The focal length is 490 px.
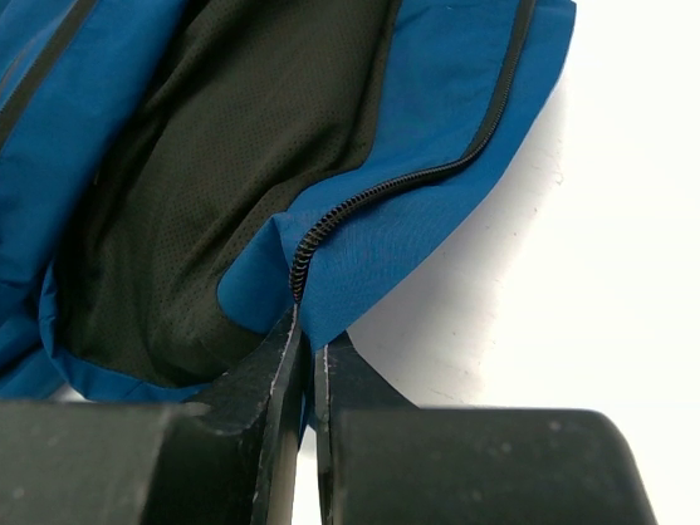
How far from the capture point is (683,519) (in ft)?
0.592

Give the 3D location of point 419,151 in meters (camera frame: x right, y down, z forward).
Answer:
(0.027, -0.044, 0.196)

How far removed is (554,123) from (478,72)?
0.092m

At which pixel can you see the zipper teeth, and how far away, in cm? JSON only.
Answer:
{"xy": [308, 240], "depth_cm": 13.3}

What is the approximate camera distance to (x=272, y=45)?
0.237 metres

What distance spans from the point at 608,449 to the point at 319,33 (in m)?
0.234

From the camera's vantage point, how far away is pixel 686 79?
0.880 ft

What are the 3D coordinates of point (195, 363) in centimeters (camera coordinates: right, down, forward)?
(-6.2, 4.0, 19.3)

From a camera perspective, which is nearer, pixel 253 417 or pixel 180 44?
pixel 253 417

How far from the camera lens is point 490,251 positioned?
0.837 ft

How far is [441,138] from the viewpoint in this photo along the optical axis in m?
0.196

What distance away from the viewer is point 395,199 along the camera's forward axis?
6.12 inches

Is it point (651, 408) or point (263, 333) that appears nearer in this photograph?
point (263, 333)

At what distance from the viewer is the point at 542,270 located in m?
0.242

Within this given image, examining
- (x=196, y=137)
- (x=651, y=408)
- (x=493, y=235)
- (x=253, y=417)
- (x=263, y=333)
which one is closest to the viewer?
(x=253, y=417)

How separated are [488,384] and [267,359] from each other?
0.498ft

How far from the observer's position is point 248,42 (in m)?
0.241
